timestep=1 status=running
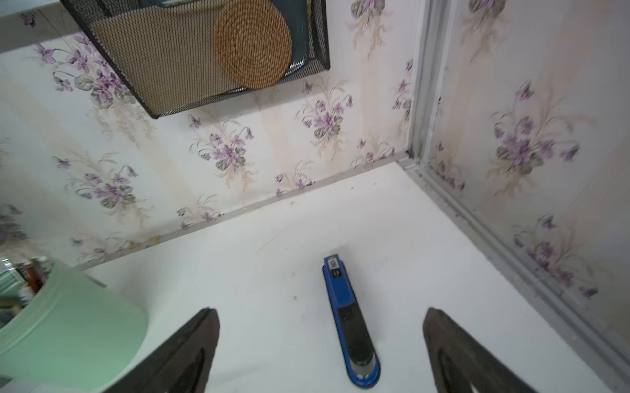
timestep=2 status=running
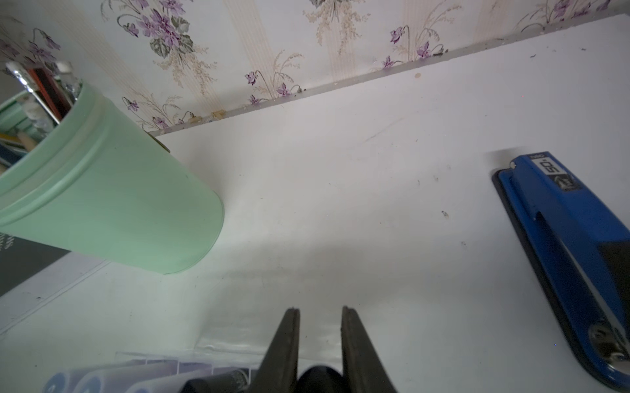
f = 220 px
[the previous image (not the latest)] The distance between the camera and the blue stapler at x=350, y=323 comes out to 0.258m.
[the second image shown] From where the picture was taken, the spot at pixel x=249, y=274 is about 0.228m away.
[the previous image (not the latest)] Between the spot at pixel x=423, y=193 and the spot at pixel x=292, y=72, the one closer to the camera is the spot at pixel x=292, y=72.
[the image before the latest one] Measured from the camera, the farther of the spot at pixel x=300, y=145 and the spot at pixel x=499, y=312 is the spot at pixel x=300, y=145.
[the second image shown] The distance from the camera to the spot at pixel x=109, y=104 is 0.162m.
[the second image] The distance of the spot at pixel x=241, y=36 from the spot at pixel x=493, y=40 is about 0.381m.
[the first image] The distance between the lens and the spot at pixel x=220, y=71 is 0.295m.
